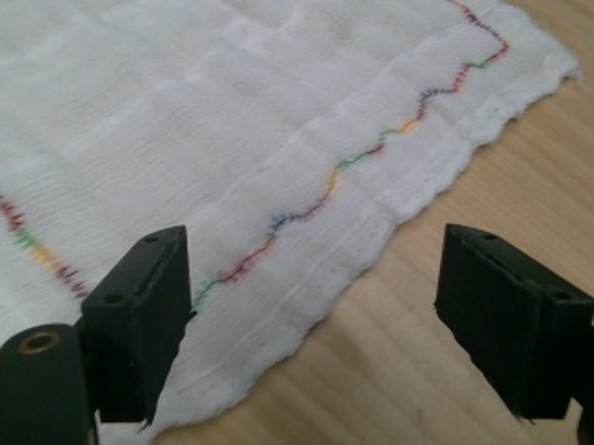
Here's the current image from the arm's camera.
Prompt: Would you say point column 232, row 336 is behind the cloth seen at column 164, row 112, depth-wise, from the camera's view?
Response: no

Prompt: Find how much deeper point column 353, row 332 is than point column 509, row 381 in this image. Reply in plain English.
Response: Around 6.0 centimetres deeper.

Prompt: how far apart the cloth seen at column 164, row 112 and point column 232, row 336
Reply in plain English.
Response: 8.9 centimetres or so.

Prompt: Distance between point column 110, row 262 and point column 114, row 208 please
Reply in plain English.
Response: It's about 1.9 centimetres.

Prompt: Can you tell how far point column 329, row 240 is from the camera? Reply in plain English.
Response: Roughly 14.5 centimetres.

